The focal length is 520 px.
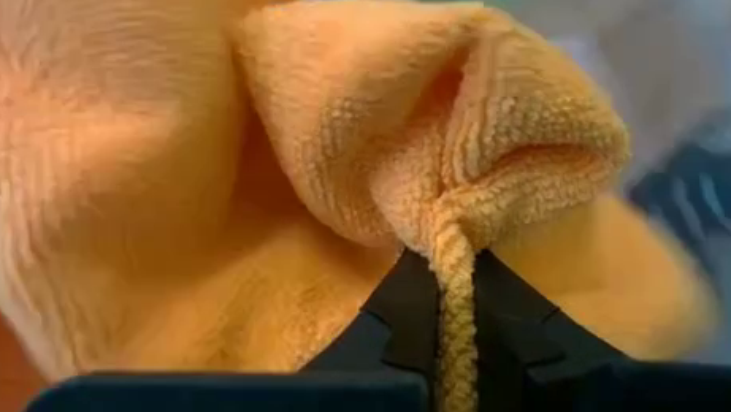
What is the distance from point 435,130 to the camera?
0.100 m

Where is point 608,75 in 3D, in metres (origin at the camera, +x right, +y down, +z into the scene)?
(0.152, -0.082, 0.308)

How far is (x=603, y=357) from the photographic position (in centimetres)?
6.2

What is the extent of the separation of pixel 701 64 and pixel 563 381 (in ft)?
1.197

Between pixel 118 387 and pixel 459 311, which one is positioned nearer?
pixel 118 387

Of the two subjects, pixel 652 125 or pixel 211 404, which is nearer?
pixel 211 404

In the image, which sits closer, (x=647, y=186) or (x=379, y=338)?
(x=379, y=338)

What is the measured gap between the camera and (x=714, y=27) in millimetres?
332

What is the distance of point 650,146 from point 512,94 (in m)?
0.280

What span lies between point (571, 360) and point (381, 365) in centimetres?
2.3

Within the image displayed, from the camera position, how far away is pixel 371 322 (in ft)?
0.236

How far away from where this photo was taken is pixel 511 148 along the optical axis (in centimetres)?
9.6

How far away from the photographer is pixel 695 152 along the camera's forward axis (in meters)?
0.333

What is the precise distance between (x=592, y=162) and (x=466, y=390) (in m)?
0.052

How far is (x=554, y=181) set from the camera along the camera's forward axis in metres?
0.099

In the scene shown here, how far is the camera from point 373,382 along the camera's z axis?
1.41 inches

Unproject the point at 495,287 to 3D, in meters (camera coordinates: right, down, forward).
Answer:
(0.021, 0.013, 0.083)

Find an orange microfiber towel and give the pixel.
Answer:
[411, 132]
